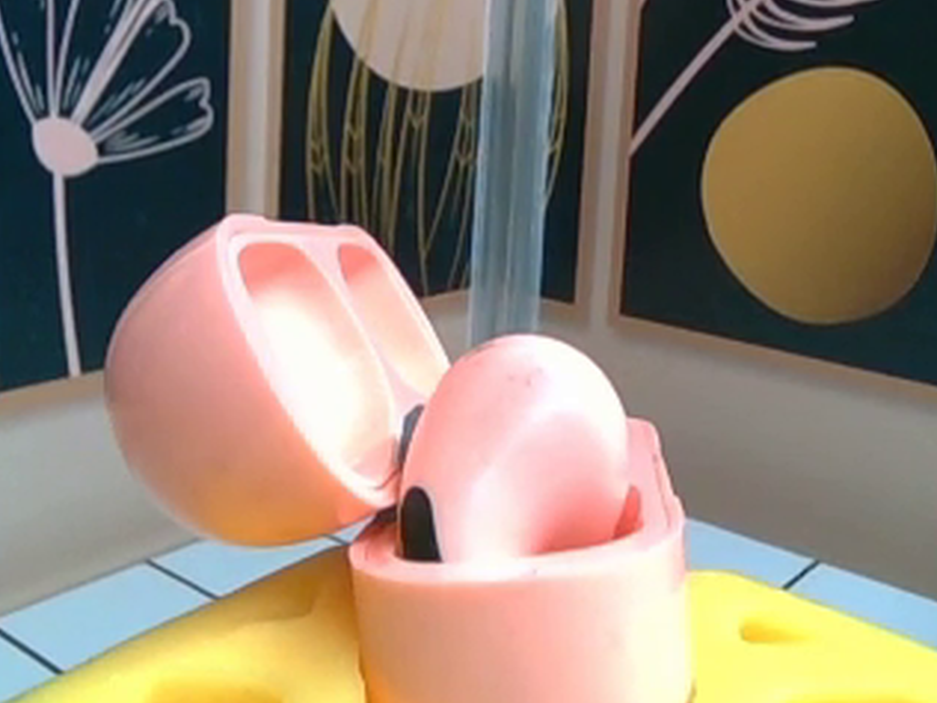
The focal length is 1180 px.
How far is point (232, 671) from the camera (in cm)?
7.0
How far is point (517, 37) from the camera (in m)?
0.934
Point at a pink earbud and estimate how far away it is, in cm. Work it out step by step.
Location: (514, 455)
Edge pixels: (401, 449), (627, 449)
Span in the image = 627 - 401 = 226 px
True span ≈ 1.4 cm
Depth = focal length × true span / span in the image = 1180 × 1.4 / 226 = 7.3 cm
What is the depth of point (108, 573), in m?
0.690
